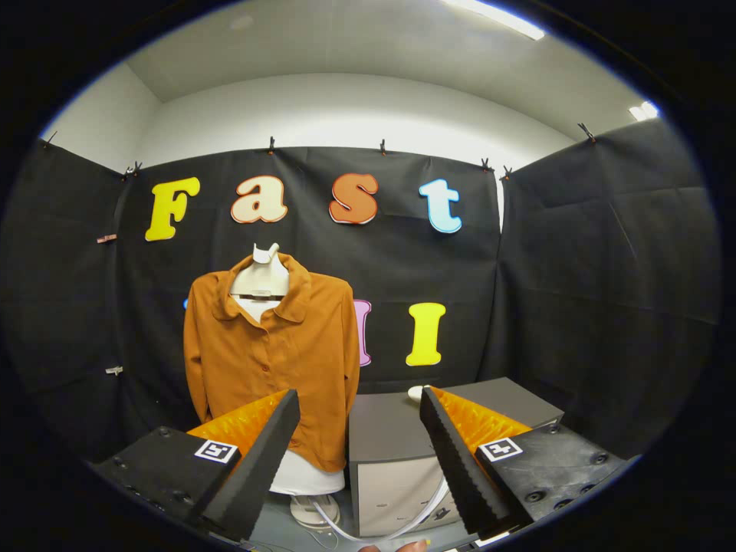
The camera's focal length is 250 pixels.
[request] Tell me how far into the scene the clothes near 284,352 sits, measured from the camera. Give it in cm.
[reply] 50.1cm
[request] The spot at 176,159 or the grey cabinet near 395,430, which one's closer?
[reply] the grey cabinet near 395,430
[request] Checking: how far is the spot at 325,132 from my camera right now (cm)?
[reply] 99.5cm
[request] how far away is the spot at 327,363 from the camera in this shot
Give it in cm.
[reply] 51.0cm
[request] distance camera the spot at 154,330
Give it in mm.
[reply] 752mm
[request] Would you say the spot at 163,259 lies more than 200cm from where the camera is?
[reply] no
